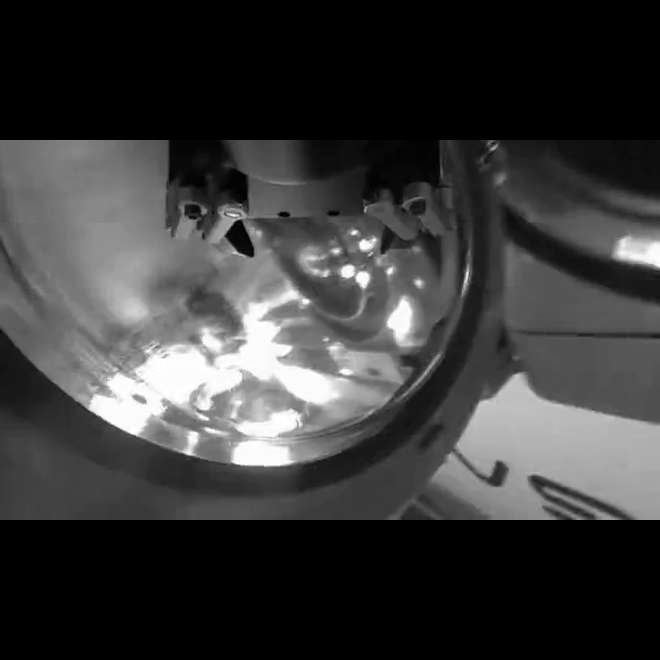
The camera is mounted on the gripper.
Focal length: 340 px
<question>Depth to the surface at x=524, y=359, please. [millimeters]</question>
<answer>539 mm</answer>
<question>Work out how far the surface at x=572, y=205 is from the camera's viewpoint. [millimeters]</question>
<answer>359 mm</answer>
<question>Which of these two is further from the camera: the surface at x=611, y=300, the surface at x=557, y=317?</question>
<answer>The surface at x=557, y=317</answer>
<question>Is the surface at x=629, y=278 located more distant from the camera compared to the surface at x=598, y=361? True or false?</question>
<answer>False</answer>
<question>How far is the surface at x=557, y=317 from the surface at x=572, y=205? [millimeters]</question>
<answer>154 mm</answer>
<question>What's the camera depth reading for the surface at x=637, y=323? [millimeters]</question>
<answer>375 mm</answer>
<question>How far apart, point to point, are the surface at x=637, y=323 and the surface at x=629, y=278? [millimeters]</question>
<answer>57 mm</answer>
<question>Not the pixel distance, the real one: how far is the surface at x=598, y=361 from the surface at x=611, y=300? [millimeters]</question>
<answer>100 mm</answer>
